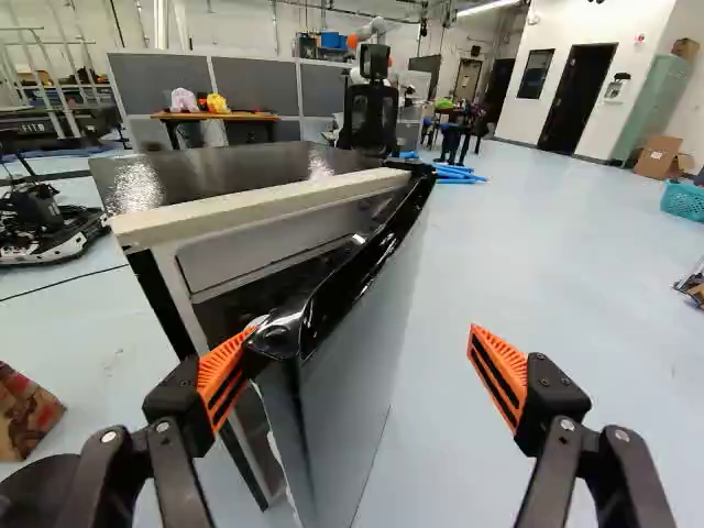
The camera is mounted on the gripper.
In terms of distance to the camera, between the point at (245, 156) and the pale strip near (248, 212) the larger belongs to the point at (245, 156).
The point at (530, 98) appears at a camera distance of 587 centimeters.
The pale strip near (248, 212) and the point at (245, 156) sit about 24 centimeters from each other.
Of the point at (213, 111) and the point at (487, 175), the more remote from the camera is the point at (487, 175).
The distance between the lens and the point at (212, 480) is 70 centimeters.
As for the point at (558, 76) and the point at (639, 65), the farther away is the point at (558, 76).
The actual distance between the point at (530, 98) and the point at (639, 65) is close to 204 centimeters.
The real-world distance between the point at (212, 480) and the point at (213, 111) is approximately 279 centimeters.
